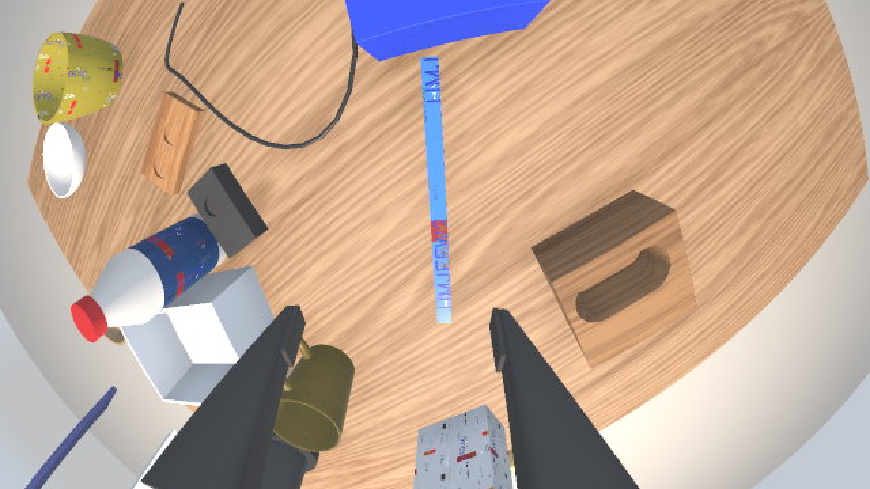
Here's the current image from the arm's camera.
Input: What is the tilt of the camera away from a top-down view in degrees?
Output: 20 degrees.
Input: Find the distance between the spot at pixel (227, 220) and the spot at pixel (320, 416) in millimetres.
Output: 210 mm.
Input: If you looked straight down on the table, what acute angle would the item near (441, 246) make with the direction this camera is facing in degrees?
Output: 8 degrees.
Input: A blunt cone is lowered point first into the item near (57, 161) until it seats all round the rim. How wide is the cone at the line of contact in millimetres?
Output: 88 mm.
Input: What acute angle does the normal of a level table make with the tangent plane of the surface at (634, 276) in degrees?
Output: 0 degrees.
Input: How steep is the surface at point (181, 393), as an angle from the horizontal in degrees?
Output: 89 degrees.
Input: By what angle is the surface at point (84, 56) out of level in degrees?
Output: 87 degrees.
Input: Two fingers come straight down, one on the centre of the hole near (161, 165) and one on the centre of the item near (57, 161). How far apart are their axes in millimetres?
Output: 187 mm.
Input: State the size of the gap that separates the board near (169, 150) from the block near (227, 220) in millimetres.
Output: 25 mm.
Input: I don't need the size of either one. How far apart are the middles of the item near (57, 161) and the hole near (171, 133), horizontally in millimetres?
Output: 204 mm.
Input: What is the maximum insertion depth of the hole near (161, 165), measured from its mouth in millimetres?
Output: 4 mm.
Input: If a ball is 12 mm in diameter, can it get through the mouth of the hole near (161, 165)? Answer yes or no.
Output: Yes.
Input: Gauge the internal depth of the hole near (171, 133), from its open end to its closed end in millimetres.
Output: 4 mm.
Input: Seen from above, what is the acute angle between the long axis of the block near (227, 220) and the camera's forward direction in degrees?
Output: 36 degrees.
